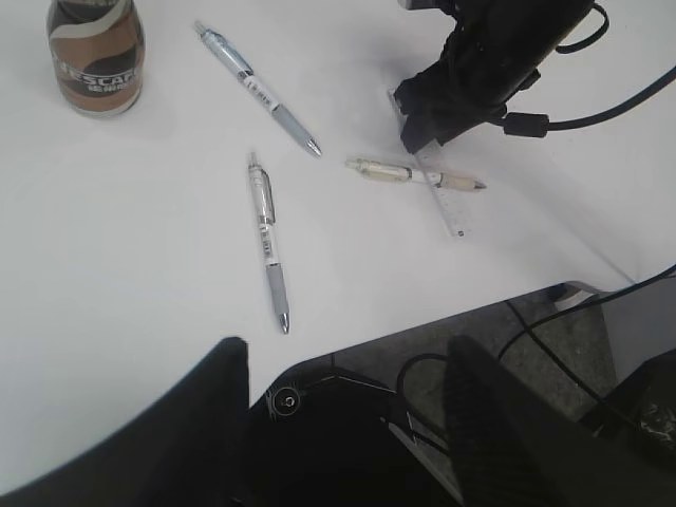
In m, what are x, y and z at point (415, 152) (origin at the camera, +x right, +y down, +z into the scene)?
(0.072, -0.079, 0.491)

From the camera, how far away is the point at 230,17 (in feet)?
1.481

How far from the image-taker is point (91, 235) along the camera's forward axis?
371 mm

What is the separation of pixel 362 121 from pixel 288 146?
0.260ft

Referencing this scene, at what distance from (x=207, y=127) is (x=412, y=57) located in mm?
223

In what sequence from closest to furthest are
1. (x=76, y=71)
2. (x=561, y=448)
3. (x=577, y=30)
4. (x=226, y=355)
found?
(x=561, y=448) < (x=226, y=355) < (x=76, y=71) < (x=577, y=30)

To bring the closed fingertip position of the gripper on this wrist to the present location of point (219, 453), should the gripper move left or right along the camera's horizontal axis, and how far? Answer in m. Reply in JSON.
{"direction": "left", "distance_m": 0.024}

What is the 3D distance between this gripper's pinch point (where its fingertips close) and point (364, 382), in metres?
1.073

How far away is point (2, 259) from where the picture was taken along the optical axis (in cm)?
34.6

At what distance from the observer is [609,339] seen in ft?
5.492

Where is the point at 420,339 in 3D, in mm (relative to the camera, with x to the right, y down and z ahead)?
(223, 280, 1413)

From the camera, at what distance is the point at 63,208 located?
367mm

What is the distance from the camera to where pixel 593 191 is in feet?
1.895

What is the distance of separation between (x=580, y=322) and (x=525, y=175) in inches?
51.64

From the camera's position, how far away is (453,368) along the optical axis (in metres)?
0.110

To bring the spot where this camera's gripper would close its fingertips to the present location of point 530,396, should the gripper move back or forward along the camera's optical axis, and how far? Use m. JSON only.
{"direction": "back", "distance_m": 0.031}

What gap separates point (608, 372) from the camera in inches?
65.90

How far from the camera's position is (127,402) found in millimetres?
357

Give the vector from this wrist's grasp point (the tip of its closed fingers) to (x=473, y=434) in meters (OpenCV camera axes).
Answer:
(0.023, 0.006, -0.022)

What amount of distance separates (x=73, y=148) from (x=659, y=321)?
1.595 meters

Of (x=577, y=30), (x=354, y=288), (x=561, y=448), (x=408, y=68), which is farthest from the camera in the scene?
(x=577, y=30)

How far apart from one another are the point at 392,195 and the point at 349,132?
0.070 m

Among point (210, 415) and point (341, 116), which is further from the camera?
point (341, 116)

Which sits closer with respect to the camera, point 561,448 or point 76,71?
point 561,448

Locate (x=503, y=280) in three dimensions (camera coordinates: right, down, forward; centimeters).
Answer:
(16.0, 4.3, 50.6)

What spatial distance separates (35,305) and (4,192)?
8.0 centimetres

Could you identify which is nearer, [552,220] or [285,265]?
[285,265]
